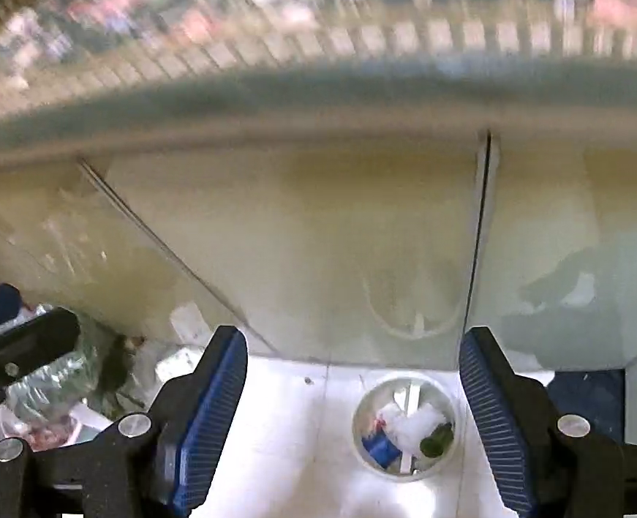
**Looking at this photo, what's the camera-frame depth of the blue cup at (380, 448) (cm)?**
The depth is 68.8 centimeters.

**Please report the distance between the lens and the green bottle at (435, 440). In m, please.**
Depth: 0.658 meters.

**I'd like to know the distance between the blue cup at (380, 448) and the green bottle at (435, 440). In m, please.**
Best guess: 0.091 meters.

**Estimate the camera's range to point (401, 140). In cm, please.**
About 26.2 centimeters.

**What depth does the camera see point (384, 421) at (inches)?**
About 28.6 inches from the camera.

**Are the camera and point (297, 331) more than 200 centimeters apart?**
no

